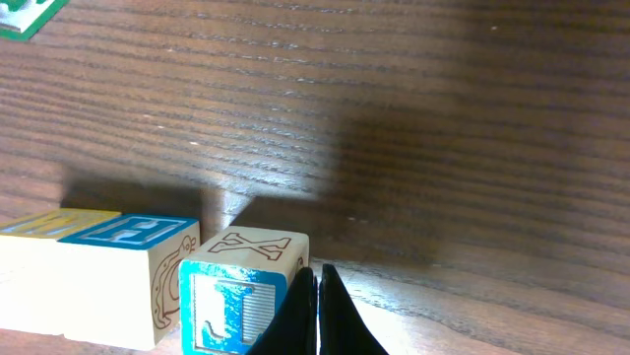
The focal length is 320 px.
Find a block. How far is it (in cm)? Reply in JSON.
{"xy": [237, 275], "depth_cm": 8.3}
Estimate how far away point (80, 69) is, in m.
0.113
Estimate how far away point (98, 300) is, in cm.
9.0
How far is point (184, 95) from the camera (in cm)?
10.8
